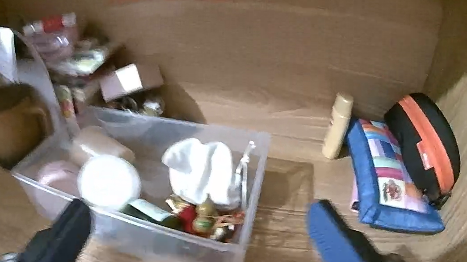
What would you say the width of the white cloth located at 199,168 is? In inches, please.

approx. 2.8 in

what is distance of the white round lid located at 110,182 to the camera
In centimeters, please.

approx. 27.5 cm

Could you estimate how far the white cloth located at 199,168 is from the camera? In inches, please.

approx. 10.8 in

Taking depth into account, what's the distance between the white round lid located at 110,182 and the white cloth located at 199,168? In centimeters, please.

approx. 9.4 cm

